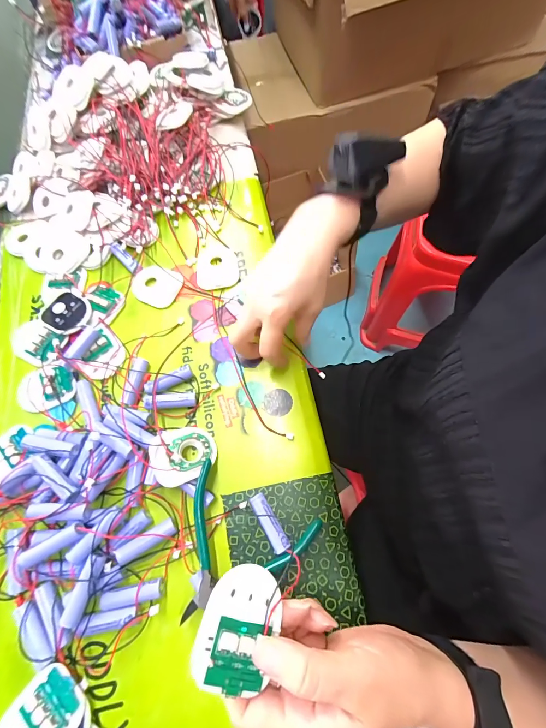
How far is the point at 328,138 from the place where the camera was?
0.993m

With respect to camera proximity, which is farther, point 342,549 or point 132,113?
point 132,113

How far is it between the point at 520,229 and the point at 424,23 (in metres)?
0.837

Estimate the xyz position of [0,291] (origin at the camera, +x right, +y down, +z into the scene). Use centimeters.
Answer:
(-33.2, -8.9, 39.0)

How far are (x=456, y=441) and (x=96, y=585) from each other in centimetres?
29.7

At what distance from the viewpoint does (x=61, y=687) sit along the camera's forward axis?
0.783 ft

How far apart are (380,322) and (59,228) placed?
0.859m

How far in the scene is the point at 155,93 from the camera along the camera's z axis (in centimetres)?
45.1

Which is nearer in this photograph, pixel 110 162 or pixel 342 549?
pixel 342 549

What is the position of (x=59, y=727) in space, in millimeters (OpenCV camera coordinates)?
(-150, 256, 225)

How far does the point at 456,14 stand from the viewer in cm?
71.4

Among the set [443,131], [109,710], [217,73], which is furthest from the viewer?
[217,73]

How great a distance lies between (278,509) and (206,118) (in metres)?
0.522

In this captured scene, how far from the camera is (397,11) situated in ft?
2.100

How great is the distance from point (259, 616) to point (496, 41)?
133.4cm

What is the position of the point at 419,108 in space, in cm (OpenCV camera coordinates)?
(44.8, -78.3, 98.2)

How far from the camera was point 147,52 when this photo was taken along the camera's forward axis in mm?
463

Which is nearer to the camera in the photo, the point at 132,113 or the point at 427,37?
the point at 132,113

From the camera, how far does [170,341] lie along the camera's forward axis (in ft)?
1.162

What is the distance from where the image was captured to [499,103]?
9.69 inches

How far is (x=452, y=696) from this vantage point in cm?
18.1

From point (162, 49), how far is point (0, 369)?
495mm

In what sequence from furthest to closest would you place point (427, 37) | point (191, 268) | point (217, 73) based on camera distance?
point (427, 37), point (217, 73), point (191, 268)
